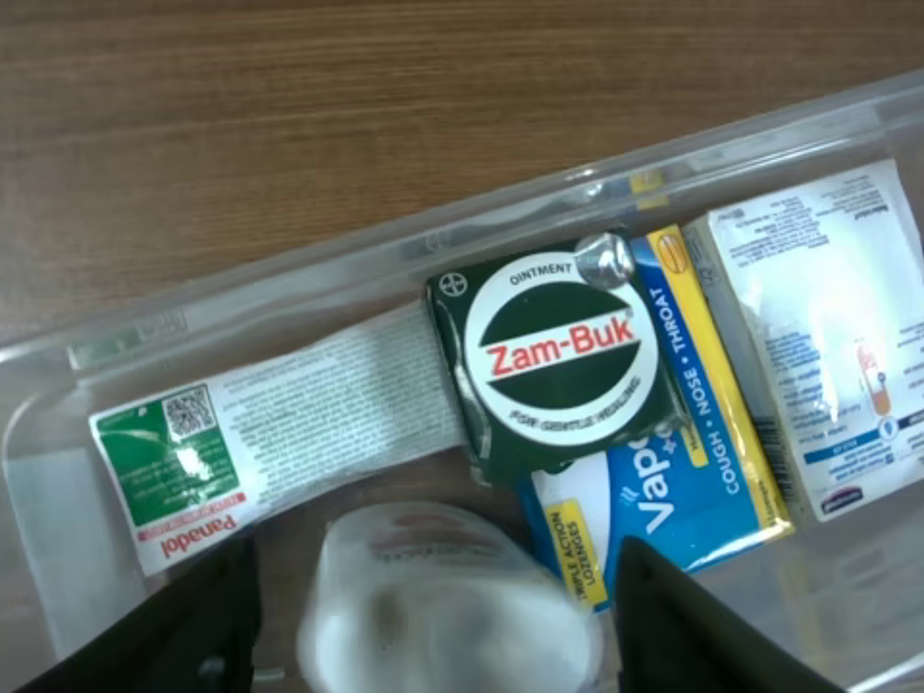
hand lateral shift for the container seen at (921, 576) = right: 19.5 centimetres
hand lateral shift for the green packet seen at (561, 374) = right: 3.4 centimetres
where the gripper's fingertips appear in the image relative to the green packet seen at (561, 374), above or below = below
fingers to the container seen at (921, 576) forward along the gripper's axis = 11.4 centimetres
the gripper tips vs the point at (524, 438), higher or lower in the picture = lower
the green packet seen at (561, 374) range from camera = 17.2 centimetres
